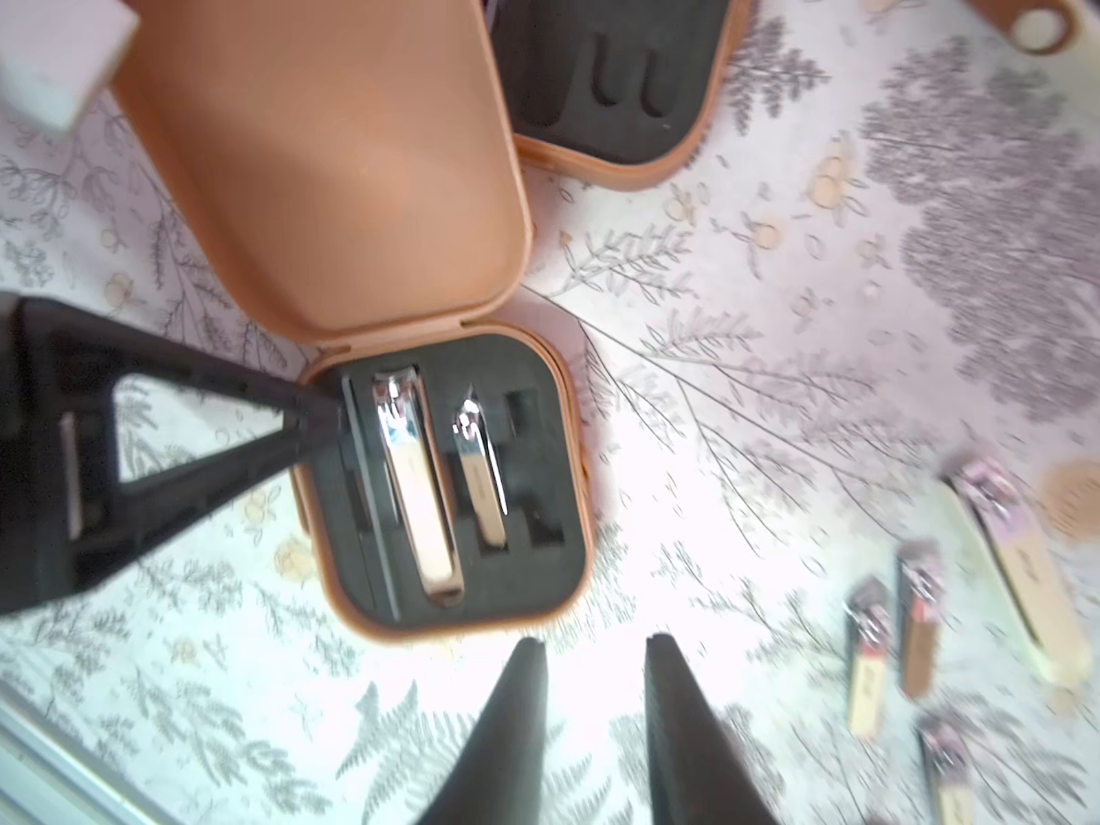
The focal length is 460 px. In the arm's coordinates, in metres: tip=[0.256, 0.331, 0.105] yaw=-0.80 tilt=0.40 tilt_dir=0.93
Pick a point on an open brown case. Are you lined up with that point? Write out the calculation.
Open brown case: pixel (548, 579)
Spot straight below the gripper: (610, 526)
Gap right in the image: about -0.022 m
Gap up in the image: about -0.016 m
Image right, in the arm's axes = (cos(yaw), sin(yaw)) = (cos(-0.80), sin(-0.80)) = (0.697, -0.717)
Image up, in the arm's axes = (-sin(yaw), cos(yaw)) = (0.717, 0.697)
Move = gap right * image right + gap up * image up = -0.022 * (0.697, -0.717) + (-0.016) * (0.717, 0.697) = (-0.027, 0.005) m
New position = tip + move = (0.256, 0.331) + (-0.027, 0.005) = (0.229, 0.336) m
Length of the move = sqrt((-0.027)^2 + 0.005^2) = 0.027 m
Lined up (within 0.02 m)? 0.027 >= 0.02, so no
